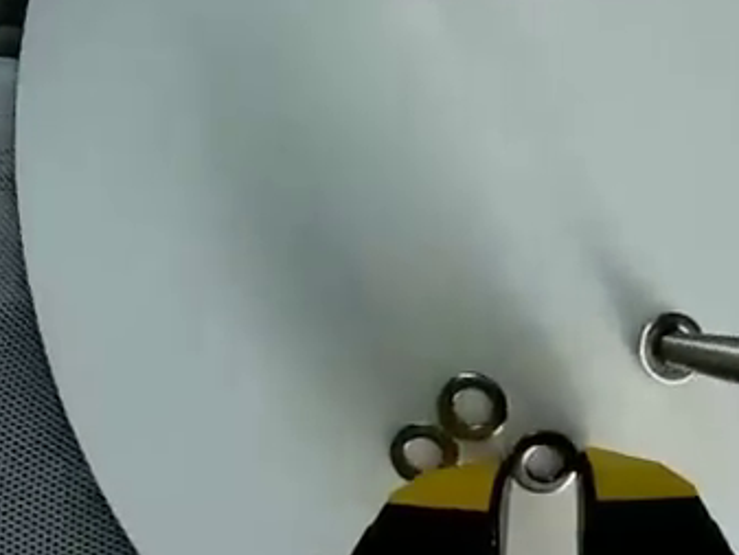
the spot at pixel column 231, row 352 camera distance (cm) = 14.2
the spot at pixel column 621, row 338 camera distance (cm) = 11.1
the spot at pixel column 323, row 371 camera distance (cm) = 13.3
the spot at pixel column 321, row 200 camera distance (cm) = 13.6
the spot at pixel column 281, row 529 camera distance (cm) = 13.5
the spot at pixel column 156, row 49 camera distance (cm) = 16.4
